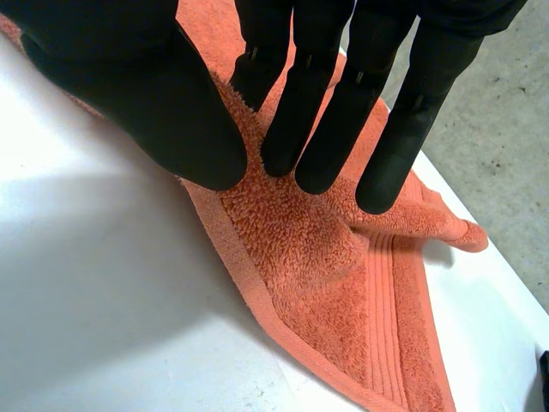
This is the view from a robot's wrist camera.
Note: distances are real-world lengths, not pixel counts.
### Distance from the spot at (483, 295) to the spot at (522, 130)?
30.5cm

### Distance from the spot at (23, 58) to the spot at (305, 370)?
18.9cm

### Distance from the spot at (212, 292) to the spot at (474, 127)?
57.0cm

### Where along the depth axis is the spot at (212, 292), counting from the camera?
14.6cm

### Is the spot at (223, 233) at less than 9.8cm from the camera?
No

